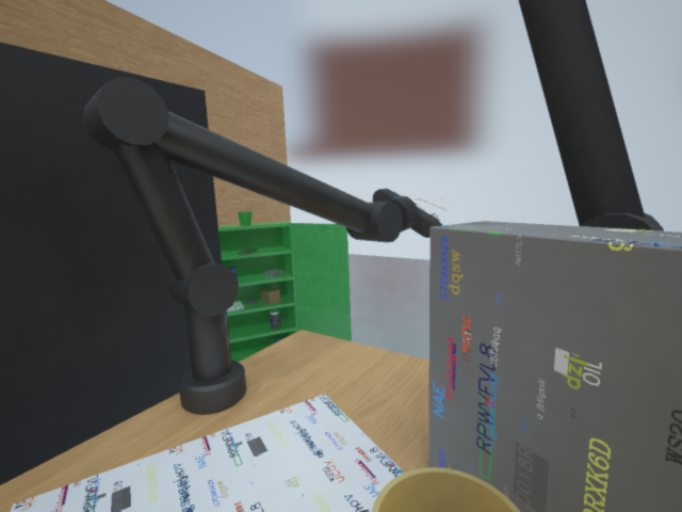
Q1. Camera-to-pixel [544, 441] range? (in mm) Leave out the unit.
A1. 213

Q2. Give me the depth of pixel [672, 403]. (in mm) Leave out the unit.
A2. 158

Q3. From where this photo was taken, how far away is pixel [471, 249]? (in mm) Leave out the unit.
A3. 241

